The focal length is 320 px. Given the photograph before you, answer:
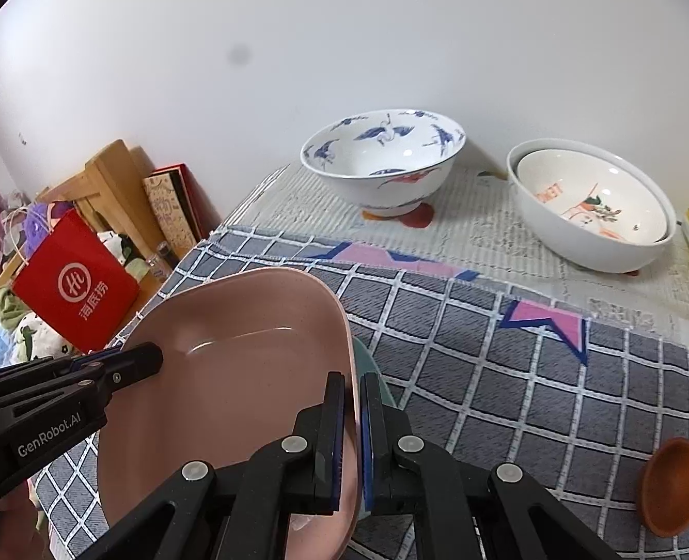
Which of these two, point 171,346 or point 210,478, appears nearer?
point 210,478

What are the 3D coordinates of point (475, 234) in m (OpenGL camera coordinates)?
(0.134, 0.048, -0.306)

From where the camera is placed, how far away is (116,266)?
23.63 inches

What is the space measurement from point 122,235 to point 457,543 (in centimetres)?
113.5

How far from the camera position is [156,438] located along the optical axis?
5.42 inches

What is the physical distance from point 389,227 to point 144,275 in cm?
75.4

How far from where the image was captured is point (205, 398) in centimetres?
14.7

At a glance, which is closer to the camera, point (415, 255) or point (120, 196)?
point (415, 255)

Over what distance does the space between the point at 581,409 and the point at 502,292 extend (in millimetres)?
114

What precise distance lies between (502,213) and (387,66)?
0.24m

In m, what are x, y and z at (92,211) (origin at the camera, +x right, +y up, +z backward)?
(-0.926, 0.271, -0.879)

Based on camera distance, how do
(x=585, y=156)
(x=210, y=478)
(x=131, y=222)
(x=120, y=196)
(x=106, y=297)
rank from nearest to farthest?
(x=210, y=478) → (x=585, y=156) → (x=106, y=297) → (x=120, y=196) → (x=131, y=222)

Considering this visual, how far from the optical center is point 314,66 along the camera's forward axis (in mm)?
379

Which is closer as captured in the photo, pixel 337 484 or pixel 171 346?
pixel 337 484

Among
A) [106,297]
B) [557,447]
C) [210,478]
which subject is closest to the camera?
[210,478]

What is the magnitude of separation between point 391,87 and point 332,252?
0.24 metres

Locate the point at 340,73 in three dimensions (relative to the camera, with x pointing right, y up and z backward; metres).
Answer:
(-0.008, 0.287, -0.374)

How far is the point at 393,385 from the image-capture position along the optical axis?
0.702 ft

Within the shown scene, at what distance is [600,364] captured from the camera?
0.595 feet

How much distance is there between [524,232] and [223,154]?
54.7 centimetres

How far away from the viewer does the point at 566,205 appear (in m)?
0.29

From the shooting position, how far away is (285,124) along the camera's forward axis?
0.47 m

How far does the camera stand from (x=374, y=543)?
13.9 centimetres
